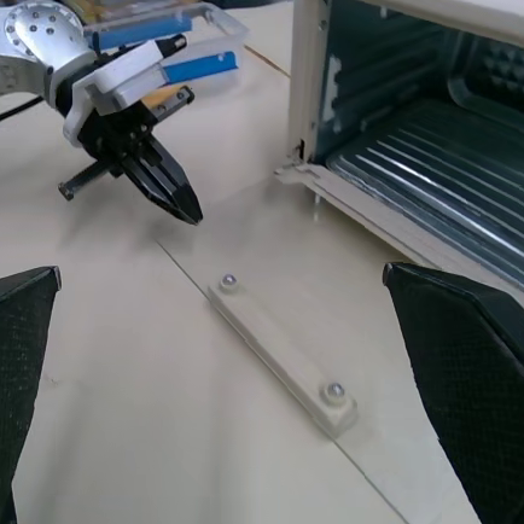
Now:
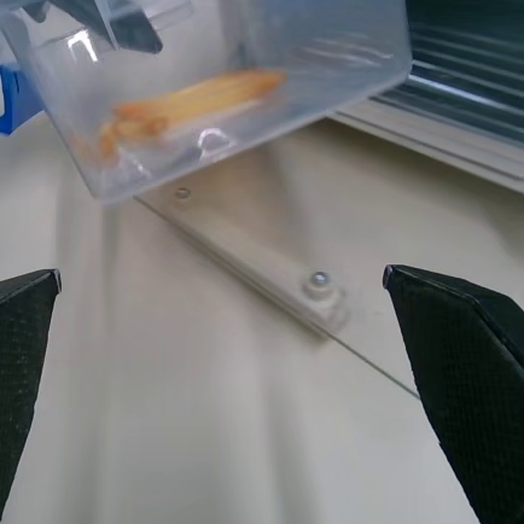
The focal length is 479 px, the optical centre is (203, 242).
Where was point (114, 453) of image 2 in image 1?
[136, 504]
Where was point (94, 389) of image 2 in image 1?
[127, 439]
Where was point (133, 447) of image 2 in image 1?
[154, 502]
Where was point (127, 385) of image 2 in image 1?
[156, 443]
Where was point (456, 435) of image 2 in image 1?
on the gripper
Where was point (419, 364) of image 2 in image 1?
on the gripper
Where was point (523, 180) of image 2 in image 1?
out of view
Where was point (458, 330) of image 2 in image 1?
on the gripper
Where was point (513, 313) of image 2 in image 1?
on the gripper
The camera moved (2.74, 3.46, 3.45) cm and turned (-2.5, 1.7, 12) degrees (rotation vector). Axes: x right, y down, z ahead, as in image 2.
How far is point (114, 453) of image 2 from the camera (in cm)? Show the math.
Match in image 1: (136, 504)
Lens distortion: small
With the camera's turn undone = (136, 504) rotated by (2.5, -1.7, -12) degrees = (176, 488)
Parallax in x = 176 - 114 = 62 px
Pixels from centre = 176 - 203 = -27 px
Depth = (focal length * move right - pixels from centre * move ahead) / parallax = (479 * 2.74 - (-27) * 3.45) / 62 = (1312.46 - (-93.15)) / 62 = 1405.61 / 62 = 22.7 cm
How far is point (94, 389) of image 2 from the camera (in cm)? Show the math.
Match in image 1: (127, 439)
Lens distortion: small
With the camera's turn undone = (127, 439) rotated by (2.5, -1.7, -12) degrees = (154, 429)
Parallax in x = 154 - 94 = 60 px
Pixels from centre = 154 - 203 = -49 px
Depth = (focal length * move right - pixels from centre * move ahead) / parallax = (479 * 2.74 - (-49) * 3.45) / 60 = (1312.46 - (-169.05)) / 60 = 1481.51 / 60 = 24.7 cm
